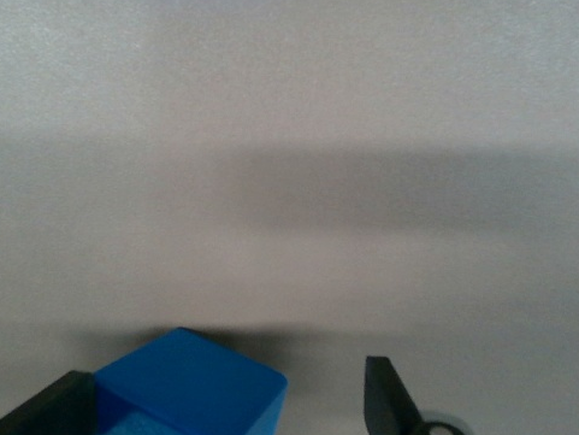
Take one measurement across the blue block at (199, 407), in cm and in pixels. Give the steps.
Physical size ≈ 5.9 cm
Opposite edges: (96, 407), (281, 407)
Size in pixels = 281 − 96 = 185 px
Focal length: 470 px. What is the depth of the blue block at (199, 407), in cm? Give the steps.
Distance = focal length × physical size ÷ size in pixels = 470 × 5.9 ÷ 185 = 15.0 cm
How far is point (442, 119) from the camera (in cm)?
16.6
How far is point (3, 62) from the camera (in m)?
0.160
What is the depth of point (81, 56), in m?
0.160
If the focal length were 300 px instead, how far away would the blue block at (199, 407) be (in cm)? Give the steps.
Distance = focal length × physical size ÷ size in pixels = 300 × 5.9 ÷ 185 = 9.6 cm
